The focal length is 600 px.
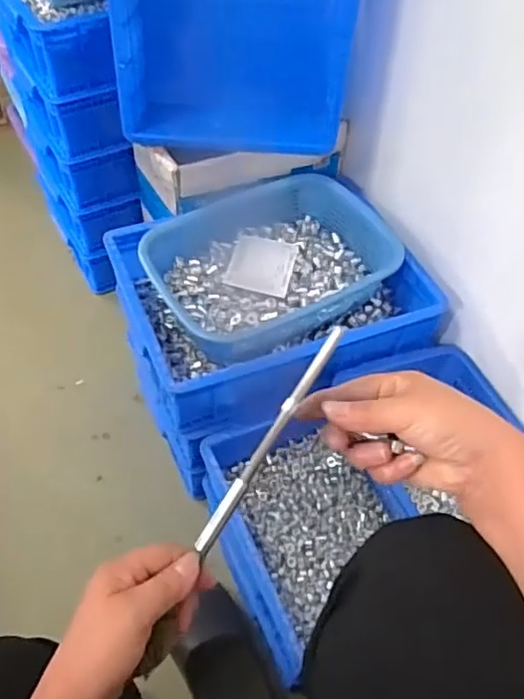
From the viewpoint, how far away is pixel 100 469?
99.1cm

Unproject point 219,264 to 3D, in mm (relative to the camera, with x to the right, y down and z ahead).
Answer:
(-65, -126, 906)

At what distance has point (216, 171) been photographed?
978 mm

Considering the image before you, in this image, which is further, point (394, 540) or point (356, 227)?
point (356, 227)

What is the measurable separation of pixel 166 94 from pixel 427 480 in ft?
2.369

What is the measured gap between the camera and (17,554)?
0.872 m

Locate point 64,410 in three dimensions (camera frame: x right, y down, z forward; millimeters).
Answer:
(-350, 109, 1043)

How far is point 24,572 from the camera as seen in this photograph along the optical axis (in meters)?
0.857

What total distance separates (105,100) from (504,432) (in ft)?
2.625

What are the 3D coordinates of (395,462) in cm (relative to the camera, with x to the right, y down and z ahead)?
(9.2, 7.9, 42.2)

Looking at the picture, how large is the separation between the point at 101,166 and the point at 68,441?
0.471m

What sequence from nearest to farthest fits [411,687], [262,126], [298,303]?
[411,687] < [298,303] < [262,126]

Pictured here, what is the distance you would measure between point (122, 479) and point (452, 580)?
677 millimetres

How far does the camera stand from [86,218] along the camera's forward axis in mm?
1086

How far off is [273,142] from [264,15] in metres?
0.175

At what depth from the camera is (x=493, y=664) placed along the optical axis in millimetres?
382

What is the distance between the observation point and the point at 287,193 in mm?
980

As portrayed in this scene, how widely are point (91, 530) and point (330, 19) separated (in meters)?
0.826

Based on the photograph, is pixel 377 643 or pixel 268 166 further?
pixel 268 166

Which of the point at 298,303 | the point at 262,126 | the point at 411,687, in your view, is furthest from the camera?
the point at 262,126

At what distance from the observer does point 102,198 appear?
3.489 ft

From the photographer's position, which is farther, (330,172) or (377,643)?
(330,172)

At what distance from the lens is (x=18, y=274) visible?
1.316m
